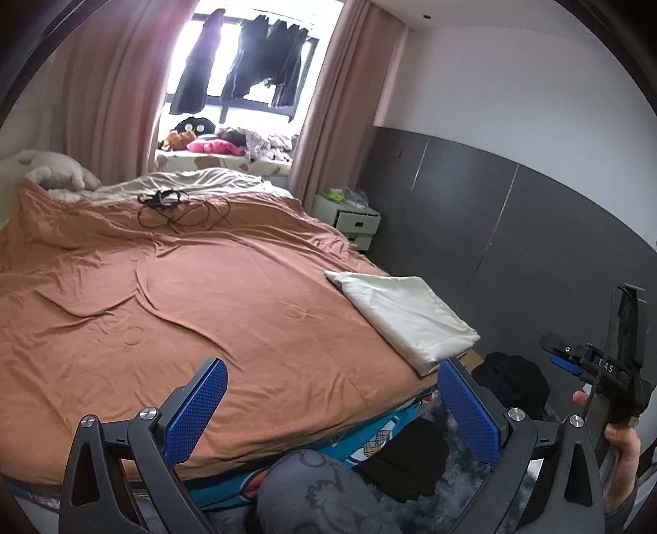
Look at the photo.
[request] Give the range difference of the folded cream cloth at (405, 314) relative to the spot at (268, 396). A rough figure will do.
[reply] 26 centimeters
[request] Give the range difference of the spot at (187, 218) relative to the brown bedspread at (184, 304). A rough figure will do.
[reply] 33 centimeters
[request] Give the range difference of the spot at (198, 174) relative to the spot at (527, 334). A rough figure will do.
[reply] 18 centimeters
[request] Find how much deeper the spot at (478, 178) is than the spot at (292, 450) in this image. A rough figure will do.
[reply] 88 centimeters
[request] At what distance from the camera does the spot at (351, 151) appear? A rough figure will do.
[reply] 192 centimeters
[request] how far the folded cream cloth at (405, 314) from the brown bedspread at (184, 304)
A rough figure will do.
[reply] 57 centimeters
